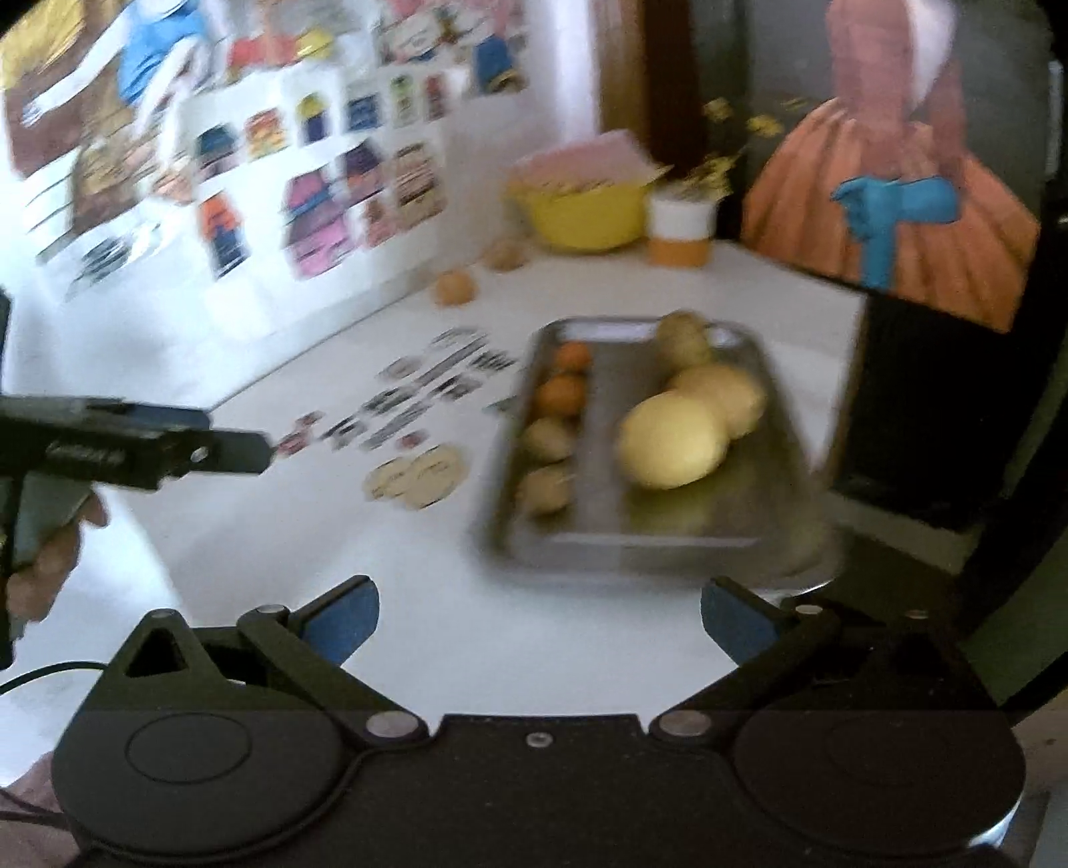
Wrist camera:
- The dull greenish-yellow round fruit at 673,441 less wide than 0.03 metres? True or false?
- false
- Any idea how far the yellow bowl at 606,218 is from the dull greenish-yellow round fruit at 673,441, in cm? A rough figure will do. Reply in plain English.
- Straight-line distance, the yellow bowl at 606,218 to the dull greenish-yellow round fruit at 673,441: 41 centimetres.
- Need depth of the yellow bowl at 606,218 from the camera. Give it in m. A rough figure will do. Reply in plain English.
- The yellow bowl at 606,218 is at a depth of 0.57 metres.
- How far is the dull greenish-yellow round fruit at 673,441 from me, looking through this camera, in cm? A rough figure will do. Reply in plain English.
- From the lens, the dull greenish-yellow round fruit at 673,441 is about 27 centimetres away.
